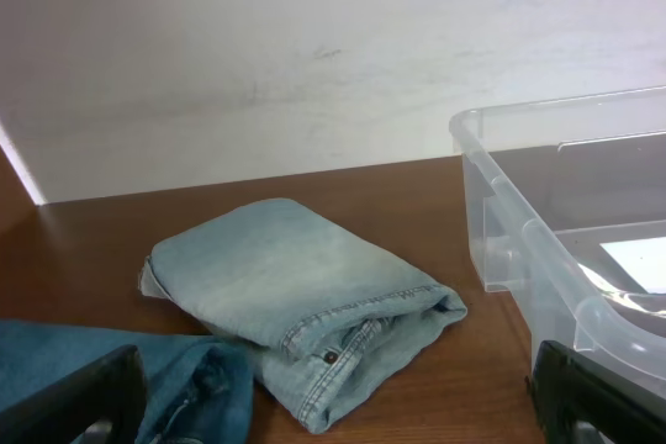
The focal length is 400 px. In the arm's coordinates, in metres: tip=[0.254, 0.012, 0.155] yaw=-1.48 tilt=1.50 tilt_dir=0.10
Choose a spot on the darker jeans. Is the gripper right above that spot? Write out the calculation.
Darker jeans: at (21, 369)
Spot straight below the gripper: below the image
Offset right in the image ≈ -0.230 m
Offset up in the image ≈ 0.113 m
Image right, in the arm's axes = (cos(yaw), sin(yaw)) = (cos(-1.48), sin(-1.48)) = (0.091, -0.996)
Image up, in the arm's axes = (-sin(yaw), cos(yaw)) = (0.996, 0.091)
Move = offset right × image right + offset up × image up = -0.230 × (0.091, -0.996) + 0.113 × (0.996, 0.091) = (0.092, 0.239) m
Goal = tip + move = (0.254, 0.012) + (0.092, 0.239) = (0.346, 0.251) m
Length of the move = √(0.092² + 0.239²) = 0.256 m
Lined up (within 0.02 m)? 0.256 ≥ 0.02, so no
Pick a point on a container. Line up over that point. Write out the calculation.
Container: at (527, 234)
Spot straight below the gripper: below the image
Offset right in the image ≈ 0.086 m
Offset up in the image ≈ 0.100 m
Image right, in the arm's axes = (cos(yaw), sin(yaw)) = (cos(-1.48), sin(-1.48)) = (0.091, -0.996)
Image up, in the arm's axes = (-sin(yaw), cos(yaw)) = (0.996, 0.091)
Move = offset right × image right + offset up × image up = 0.086 × (0.091, -0.996) + 0.100 × (0.996, 0.091) = (0.107, -0.077) m
Goal = tip + move = (0.254, 0.012) + (0.107, -0.077) = (0.361, -0.065) m
Length of the move = √(0.107² + (-0.077)²) = 0.132 m
Already lined up (within 0.02 m)? 0.132 ≥ 0.02, so no
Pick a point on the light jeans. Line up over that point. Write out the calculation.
Light jeans: at (305, 296)
Spot straight below the gripper: below the image
Offset right in the image ≈ -0.044 m
Offset up in the image ≈ 0.169 m
Image right, in the arm's axes = (cos(yaw), sin(yaw)) = (cos(-1.48), sin(-1.48)) = (0.091, -0.996)
Image up, in the arm's axes = (-sin(yaw), cos(yaw)) = (0.996, 0.091)
Move = offset right × image right + offset up × image up = -0.044 × (0.091, -0.996) + 0.169 × (0.996, 0.091) = (0.164, 0.059) m
Goal = tip + move = (0.254, 0.012) + (0.164, 0.059) = (0.418, 0.071) m
Length of the move = √(0.164² + 0.059²) = 0.174 m
Already lined up (within 0.02 m)? 0.174 ≥ 0.02, so no
